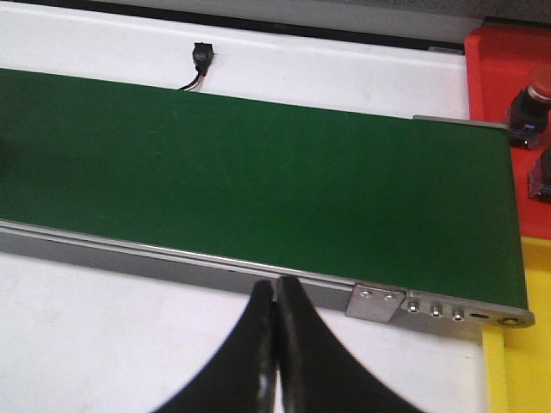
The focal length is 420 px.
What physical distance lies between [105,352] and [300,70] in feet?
1.15

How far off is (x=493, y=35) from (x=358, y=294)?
336 mm

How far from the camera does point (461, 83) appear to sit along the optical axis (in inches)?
18.20

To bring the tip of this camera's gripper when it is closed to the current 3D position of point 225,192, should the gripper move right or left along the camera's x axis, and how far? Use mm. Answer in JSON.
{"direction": "left", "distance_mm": 43}

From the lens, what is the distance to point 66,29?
546 mm

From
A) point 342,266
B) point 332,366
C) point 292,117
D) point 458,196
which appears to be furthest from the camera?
point 292,117

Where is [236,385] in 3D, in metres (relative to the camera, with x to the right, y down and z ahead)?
(-0.007, 0.030, 0.067)

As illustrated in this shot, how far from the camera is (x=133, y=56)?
51.4 centimetres

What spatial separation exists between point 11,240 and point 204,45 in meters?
0.29

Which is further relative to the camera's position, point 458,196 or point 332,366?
point 458,196

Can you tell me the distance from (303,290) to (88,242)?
0.858 ft

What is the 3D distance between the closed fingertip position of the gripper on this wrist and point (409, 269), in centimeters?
19.1

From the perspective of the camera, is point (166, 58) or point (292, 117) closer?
point (292, 117)

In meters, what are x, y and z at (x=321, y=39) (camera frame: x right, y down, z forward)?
(0.052, -0.193, 0.515)

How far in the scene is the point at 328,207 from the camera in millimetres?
315

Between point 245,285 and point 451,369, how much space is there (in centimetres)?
16.6

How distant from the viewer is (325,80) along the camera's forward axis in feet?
1.56

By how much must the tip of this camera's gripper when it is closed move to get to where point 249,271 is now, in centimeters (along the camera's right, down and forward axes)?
(-2.2, 2.1, 18.4)

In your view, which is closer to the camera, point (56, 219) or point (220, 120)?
point (56, 219)

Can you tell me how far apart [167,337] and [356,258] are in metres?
0.17

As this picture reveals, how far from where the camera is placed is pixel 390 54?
0.49 m

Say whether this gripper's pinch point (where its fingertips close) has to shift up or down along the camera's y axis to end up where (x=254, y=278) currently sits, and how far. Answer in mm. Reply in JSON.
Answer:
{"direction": "down", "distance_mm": 28}

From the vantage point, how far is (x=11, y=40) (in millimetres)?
541

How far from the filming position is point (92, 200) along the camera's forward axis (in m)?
0.33

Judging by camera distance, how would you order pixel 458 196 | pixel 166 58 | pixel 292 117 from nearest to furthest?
1. pixel 458 196
2. pixel 292 117
3. pixel 166 58

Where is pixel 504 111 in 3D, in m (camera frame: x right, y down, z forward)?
(0.234, -0.089, 0.440)

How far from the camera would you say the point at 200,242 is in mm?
306
